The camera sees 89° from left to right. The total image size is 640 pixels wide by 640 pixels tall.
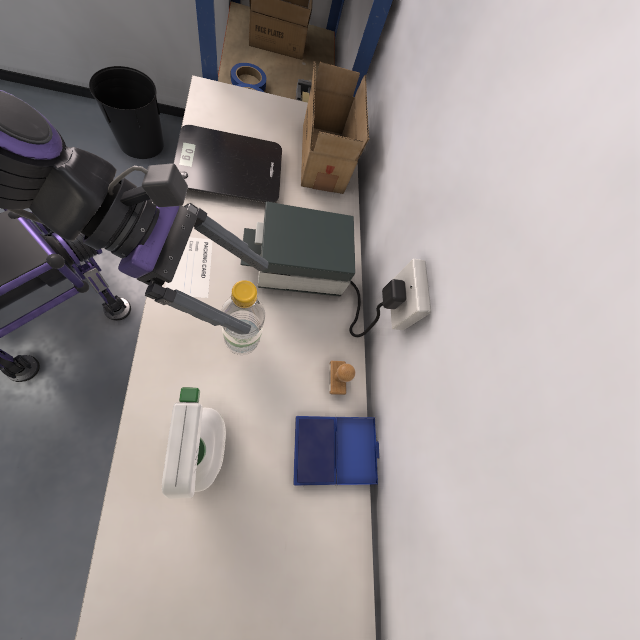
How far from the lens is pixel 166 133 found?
5.259 ft

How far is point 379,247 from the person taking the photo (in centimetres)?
65.8

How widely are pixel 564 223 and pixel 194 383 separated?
53.9 centimetres

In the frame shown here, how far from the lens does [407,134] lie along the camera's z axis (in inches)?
22.70

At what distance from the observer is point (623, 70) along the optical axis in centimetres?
23.4

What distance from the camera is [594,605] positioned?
222 millimetres

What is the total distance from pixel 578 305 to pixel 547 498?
156 millimetres

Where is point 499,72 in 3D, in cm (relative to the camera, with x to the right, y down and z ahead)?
(19.9, -27.4, 36.0)

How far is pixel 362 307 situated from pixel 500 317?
0.365 metres

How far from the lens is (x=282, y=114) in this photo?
0.806 m

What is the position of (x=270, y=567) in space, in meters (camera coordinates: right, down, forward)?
(-0.075, 0.376, 0.493)

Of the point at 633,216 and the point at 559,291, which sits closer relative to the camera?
the point at 633,216

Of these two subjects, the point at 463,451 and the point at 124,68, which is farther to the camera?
the point at 124,68

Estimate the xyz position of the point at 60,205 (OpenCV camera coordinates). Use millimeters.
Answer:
(-209, -92, 262)

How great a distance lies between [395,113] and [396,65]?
0.109 meters

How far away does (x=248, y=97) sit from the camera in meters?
0.798

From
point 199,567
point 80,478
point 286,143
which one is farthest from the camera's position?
point 80,478

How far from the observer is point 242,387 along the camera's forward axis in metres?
0.570

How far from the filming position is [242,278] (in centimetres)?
63.8

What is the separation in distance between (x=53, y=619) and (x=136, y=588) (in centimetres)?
88.8

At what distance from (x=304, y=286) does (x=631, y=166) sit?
47.2cm

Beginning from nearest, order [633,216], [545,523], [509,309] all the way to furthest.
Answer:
[633,216] < [545,523] < [509,309]

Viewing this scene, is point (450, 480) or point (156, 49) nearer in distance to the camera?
point (450, 480)
